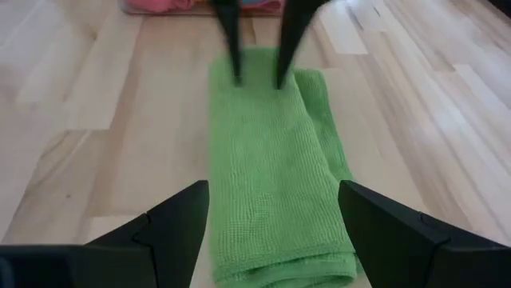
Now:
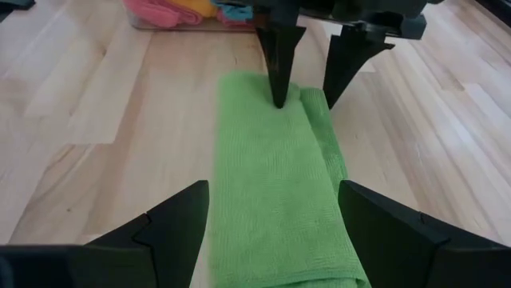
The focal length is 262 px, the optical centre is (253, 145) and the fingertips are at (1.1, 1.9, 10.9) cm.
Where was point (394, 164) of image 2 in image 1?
[390, 145]
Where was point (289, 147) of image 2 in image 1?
[283, 130]
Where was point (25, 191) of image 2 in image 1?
[23, 178]
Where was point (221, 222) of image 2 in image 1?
[220, 204]
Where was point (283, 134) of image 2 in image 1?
[278, 118]
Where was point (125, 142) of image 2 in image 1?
[121, 128]
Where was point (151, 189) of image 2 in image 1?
[149, 174]
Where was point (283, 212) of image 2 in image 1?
[278, 194]
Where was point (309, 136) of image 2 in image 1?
[306, 116]
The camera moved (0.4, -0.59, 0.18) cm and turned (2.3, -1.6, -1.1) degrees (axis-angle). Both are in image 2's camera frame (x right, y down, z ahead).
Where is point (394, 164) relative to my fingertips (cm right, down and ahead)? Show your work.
Same point in image 1: (390, 145)
Lens distortion: small
Without the rotation = (390, 145) rotated by (-2.3, 1.6, 1.1) degrees = (399, 158)
Disparity in y = 158 − 164 = -6 px, too small to triangulate
Estimated depth ≈ 22.5 cm
Right of the camera = (x − centre x) × depth / focal length = (394 − 253) × 22.5 / 262 = 12.1 cm
Down from the camera = (y − centre y) × depth / focal length = (164 − 145) × 22.5 / 262 = 1.6 cm
From the fingertips = (right, down, depth) − fingertips = (12.1, 1.6, 22.5) − (1.1, 1.9, 10.9) = (11.0, -0.3, 11.6) cm
Would closing now pinch that exact spot? no
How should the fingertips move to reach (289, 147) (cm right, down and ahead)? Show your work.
Same point in image 1: (283, 130)
Lens distortion: small
Without the rotation = (283, 130) rotated by (-2.3, 1.6, 1.1) degrees = (291, 141)
Disparity in y = 141 − 147 = -6 px, too small to triangulate
Estimated depth ≈ 22.2 cm
Right of the camera = (x − centre x) × depth / focal length = (289 − 253) × 22.2 / 262 = 3.1 cm
Down from the camera = (y − centre y) × depth / focal length = (147 − 145) × 22.2 / 262 = 0.2 cm
From the fingertips = (right, down, depth) − fingertips = (3.1, 0.2, 22.2) − (1.1, 1.9, 10.9) = (2.0, -1.7, 11.3) cm
Would closing now pinch that exact spot? no
